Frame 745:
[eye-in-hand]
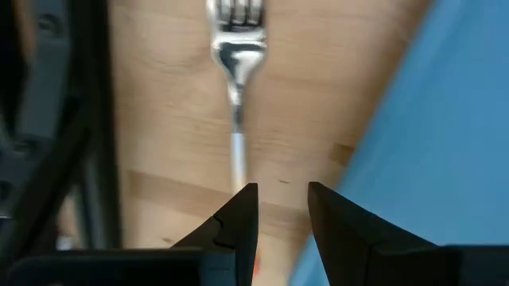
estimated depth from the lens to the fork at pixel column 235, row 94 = 14 centimetres
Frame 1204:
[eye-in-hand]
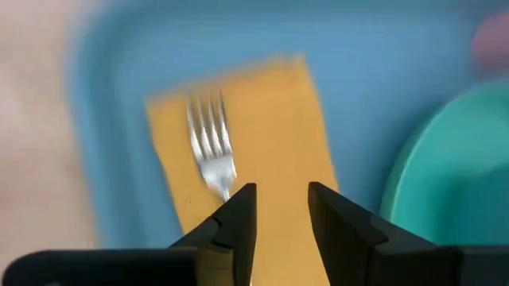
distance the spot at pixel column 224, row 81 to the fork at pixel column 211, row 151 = 5 centimetres
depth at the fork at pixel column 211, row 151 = 18 centimetres
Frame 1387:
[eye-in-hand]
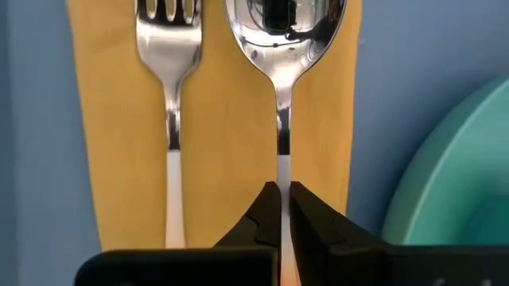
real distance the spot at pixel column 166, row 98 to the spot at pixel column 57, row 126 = 5 centimetres
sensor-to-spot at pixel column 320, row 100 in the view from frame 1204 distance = 20 centimetres
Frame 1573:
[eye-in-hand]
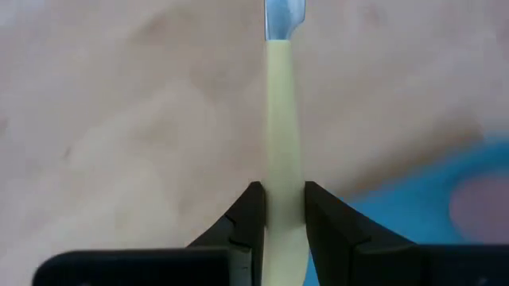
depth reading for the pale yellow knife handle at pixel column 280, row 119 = 10 centimetres
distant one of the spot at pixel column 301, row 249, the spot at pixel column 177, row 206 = the spot at pixel column 177, row 206
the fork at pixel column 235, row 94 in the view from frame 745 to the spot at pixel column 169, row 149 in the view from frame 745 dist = 6 centimetres
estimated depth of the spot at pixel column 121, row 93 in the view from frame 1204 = 16 centimetres
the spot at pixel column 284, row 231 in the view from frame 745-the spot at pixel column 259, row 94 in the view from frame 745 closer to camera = the spot at pixel column 259, row 94 in the view from frame 745
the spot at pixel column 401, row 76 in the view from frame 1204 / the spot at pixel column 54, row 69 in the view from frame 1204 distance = 26 centimetres
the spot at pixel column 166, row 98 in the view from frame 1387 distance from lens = 11 centimetres
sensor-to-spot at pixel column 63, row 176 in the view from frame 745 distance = 13 centimetres
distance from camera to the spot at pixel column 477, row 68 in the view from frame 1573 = 22 centimetres
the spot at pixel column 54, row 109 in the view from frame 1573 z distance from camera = 20 centimetres
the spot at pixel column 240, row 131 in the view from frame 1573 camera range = 21 centimetres
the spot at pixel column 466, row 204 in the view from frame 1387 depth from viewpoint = 18 centimetres
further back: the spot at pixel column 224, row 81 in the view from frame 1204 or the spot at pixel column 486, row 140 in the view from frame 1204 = the spot at pixel column 486, row 140 in the view from frame 1204
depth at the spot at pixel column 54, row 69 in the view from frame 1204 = 15 centimetres
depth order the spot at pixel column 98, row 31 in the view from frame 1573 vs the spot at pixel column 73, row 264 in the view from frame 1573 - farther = the spot at pixel column 98, row 31 in the view from frame 1573
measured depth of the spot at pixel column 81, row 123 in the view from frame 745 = 14 centimetres
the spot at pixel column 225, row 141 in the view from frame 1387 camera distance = 12 centimetres
